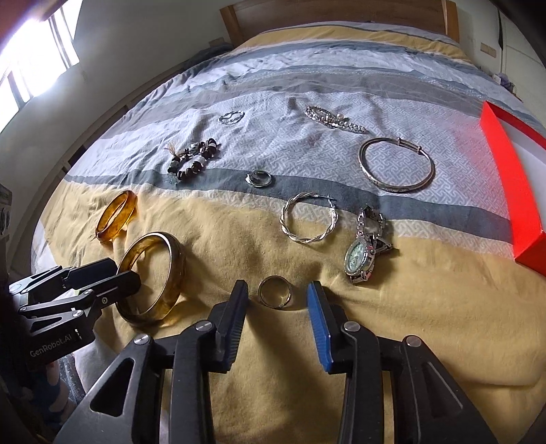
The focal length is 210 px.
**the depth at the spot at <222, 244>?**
5.5 in.

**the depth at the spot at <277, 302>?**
4.5 in.

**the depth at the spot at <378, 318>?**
3.7 in.

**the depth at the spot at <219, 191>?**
6.8 in.

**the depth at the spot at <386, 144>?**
6.6 in.

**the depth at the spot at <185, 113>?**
13.2 in.

